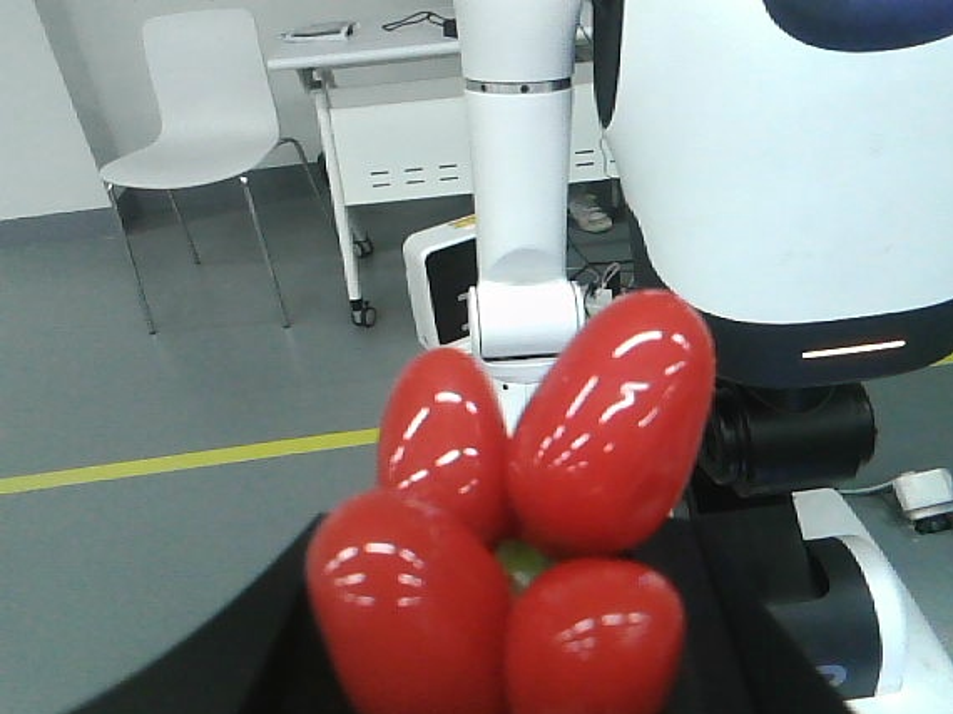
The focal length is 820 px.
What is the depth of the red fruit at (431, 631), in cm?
8.0
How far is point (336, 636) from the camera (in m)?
0.08
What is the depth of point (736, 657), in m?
0.09
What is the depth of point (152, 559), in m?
1.77
